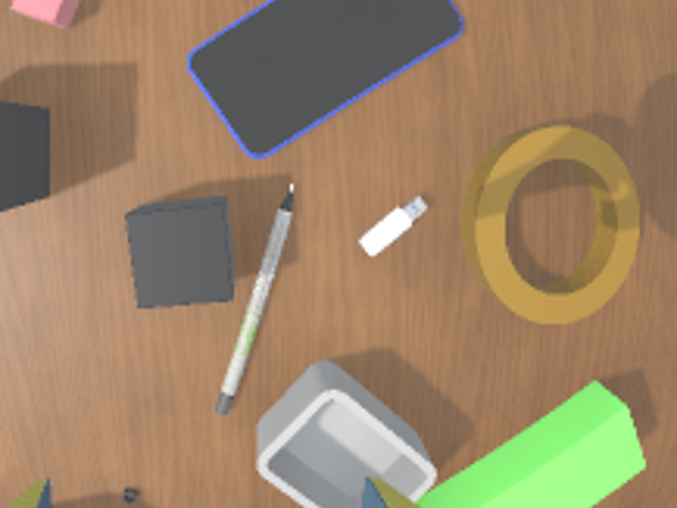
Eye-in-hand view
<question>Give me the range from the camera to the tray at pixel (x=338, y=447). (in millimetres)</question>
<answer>About 359 mm.</answer>
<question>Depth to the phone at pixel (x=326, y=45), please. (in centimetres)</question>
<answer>About 31.0 cm.</answer>
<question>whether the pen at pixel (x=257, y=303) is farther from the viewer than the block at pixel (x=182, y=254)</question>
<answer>Yes.</answer>
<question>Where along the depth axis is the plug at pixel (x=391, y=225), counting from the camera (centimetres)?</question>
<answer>About 33.0 cm.</answer>
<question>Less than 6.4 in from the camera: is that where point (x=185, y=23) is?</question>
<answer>No.</answer>
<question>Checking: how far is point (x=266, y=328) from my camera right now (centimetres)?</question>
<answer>About 34.2 cm.</answer>
